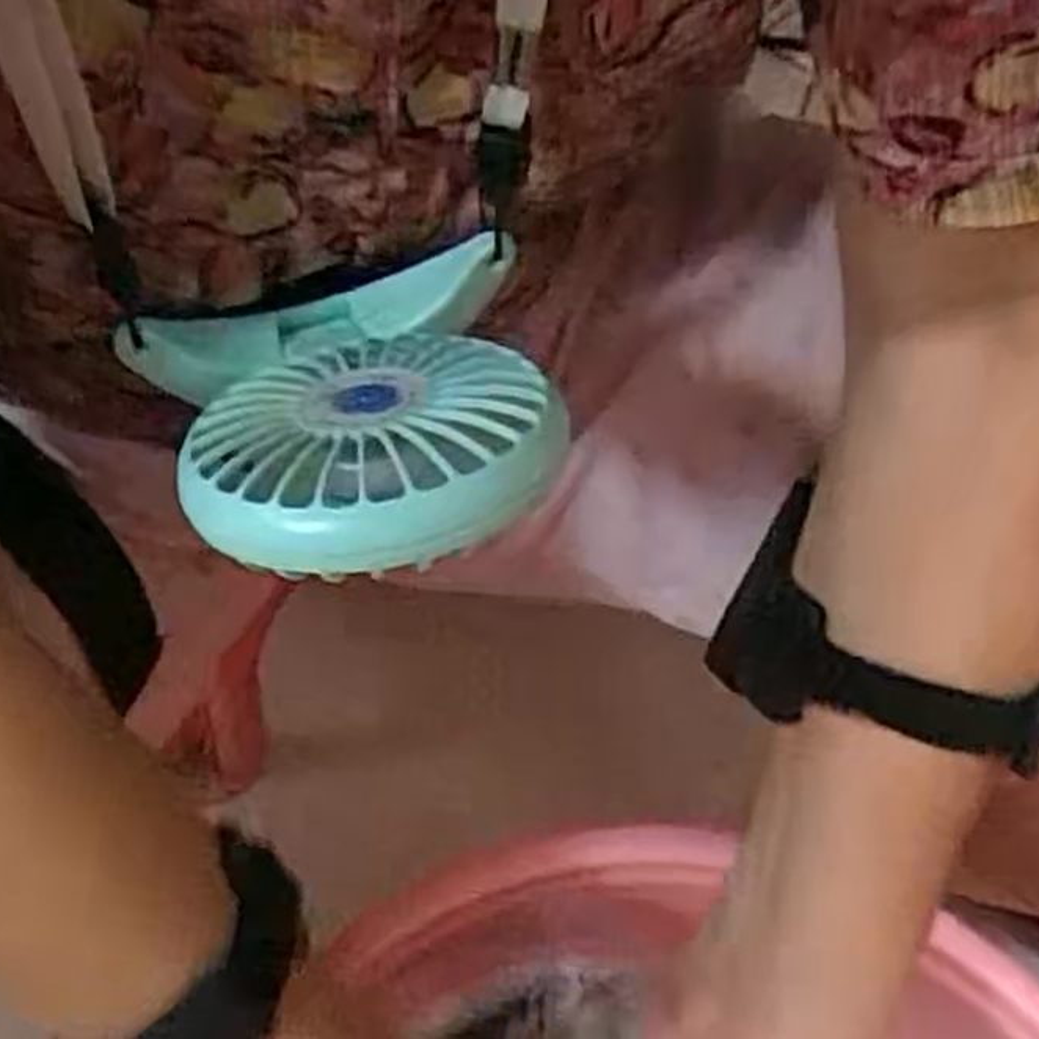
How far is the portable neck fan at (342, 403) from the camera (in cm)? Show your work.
Edge pixels: (175, 487), (557, 388)
Physical size ≈ 8.7 cm
Size in the image = √((557 − 175)² + (487 − 388)²) = 395 px
Focal length ≈ 1250 px
Distance from the camera = focal length × physical size ÷ size in the image = 1250 × 8.7 ÷ 395 = 27.5 cm
